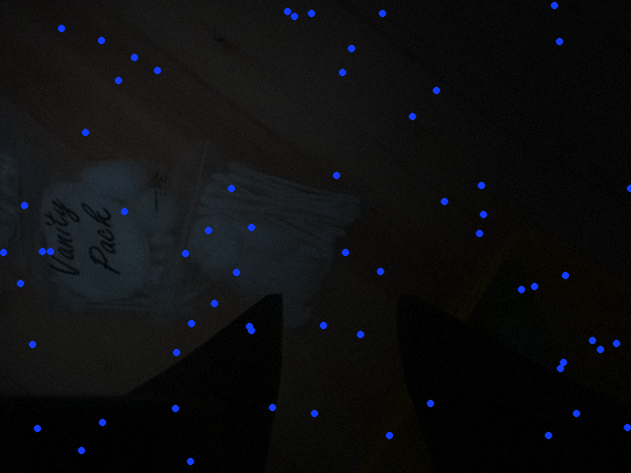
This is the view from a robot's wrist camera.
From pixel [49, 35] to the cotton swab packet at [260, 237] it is 175 millimeters.
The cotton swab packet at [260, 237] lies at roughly 216 millimeters from the camera.
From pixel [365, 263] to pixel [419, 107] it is 92 millimeters.
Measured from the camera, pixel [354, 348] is 246 millimeters away.
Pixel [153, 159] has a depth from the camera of 243 millimeters.
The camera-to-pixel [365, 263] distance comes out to 243 millimeters.
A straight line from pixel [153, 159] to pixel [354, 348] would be 160 millimeters long.
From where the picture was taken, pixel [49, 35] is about 241 millimeters away.
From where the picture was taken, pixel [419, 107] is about 237 millimeters away.
